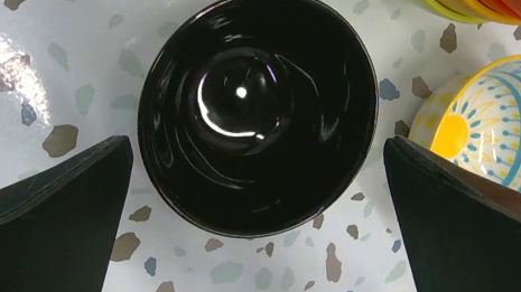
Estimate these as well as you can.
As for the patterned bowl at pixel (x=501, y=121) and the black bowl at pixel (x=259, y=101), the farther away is the patterned bowl.
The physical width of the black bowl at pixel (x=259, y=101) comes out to 11.0 cm.
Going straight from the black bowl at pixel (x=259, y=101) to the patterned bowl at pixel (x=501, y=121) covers 18.1 cm.
